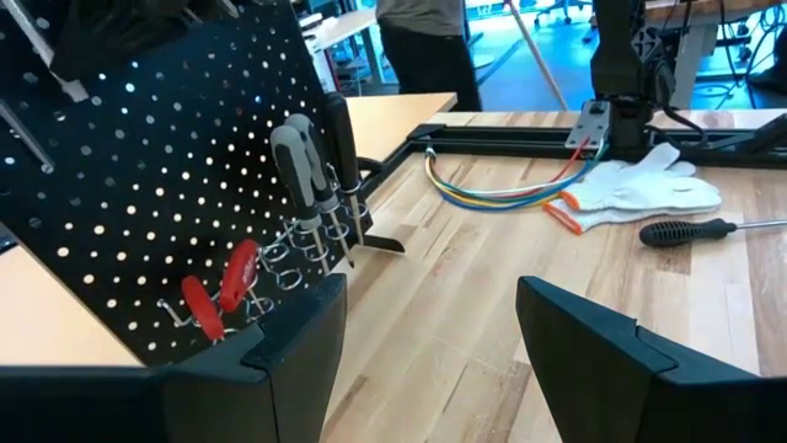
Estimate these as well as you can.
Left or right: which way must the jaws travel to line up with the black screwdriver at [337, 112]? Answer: Left
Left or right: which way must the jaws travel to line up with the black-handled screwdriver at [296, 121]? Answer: Left
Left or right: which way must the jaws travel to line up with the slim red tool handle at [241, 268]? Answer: Left
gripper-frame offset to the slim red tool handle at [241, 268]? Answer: 0.149 m to the left, then 0.101 m down, then 0.220 m forward
